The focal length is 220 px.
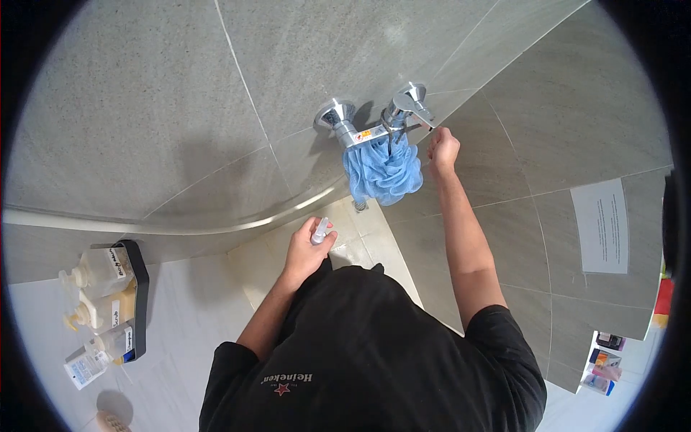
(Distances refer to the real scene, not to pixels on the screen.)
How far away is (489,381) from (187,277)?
41.19 inches

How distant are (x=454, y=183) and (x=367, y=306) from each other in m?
0.308

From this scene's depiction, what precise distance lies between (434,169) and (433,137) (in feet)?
0.281

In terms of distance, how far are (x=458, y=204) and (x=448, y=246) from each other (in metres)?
0.089

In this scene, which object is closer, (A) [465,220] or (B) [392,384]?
(B) [392,384]

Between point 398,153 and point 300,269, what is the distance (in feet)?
0.893

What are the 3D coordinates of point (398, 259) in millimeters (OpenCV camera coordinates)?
(379, 225, 1461)

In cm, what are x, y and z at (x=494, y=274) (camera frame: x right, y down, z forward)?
(27.2, 8.6, 32.2)

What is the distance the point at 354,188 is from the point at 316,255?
143 mm

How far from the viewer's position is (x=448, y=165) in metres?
0.437

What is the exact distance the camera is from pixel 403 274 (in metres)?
1.469

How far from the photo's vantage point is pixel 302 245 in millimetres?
416

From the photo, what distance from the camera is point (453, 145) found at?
431mm

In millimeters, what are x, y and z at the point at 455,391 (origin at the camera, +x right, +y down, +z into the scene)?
(120, 175, 161)

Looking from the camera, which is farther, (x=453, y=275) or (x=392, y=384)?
(x=453, y=275)

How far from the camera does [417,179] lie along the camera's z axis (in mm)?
384

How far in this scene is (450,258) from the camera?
1.303 ft

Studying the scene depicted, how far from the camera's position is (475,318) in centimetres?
27.0

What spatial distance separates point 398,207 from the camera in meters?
1.384

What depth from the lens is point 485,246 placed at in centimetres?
35.4

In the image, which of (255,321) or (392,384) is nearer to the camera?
(392,384)
